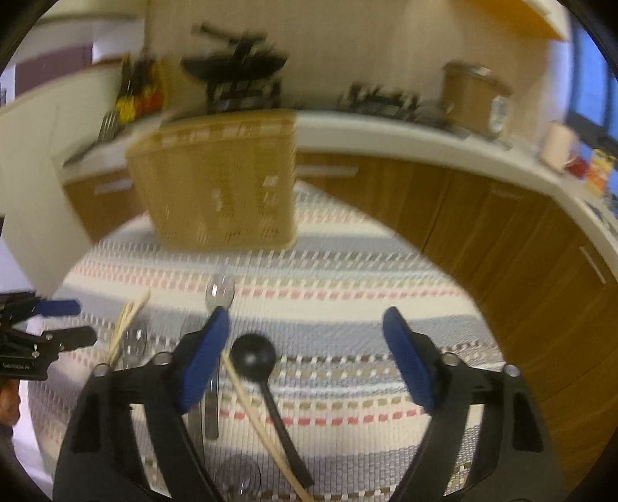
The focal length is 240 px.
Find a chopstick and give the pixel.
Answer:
[258, 424]

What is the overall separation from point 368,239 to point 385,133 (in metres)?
0.208

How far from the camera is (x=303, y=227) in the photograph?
0.312 metres

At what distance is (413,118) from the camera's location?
0.493 metres

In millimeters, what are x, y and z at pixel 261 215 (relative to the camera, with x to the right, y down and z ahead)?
(-49, -38, 244)

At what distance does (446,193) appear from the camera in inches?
18.28

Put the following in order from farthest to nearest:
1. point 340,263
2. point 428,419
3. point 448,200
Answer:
point 448,200, point 340,263, point 428,419

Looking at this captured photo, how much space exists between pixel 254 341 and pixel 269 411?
0.061 meters

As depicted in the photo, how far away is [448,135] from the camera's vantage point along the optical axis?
408 mm

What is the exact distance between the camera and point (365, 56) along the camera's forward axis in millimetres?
667

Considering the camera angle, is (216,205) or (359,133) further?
(359,133)

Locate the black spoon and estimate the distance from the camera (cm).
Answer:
[253,353], 17.7 cm

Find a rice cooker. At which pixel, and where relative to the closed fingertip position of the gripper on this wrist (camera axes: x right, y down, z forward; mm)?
[471,96], offset (516, -529, 367)

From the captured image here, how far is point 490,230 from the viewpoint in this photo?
540 mm

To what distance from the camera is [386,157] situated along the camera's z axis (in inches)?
15.98

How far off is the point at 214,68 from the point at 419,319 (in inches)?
25.56

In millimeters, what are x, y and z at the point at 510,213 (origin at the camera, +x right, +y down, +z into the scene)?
(584, -110, 492)

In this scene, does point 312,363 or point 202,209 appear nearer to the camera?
point 312,363

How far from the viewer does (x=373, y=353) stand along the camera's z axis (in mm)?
195

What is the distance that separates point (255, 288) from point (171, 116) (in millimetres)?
605
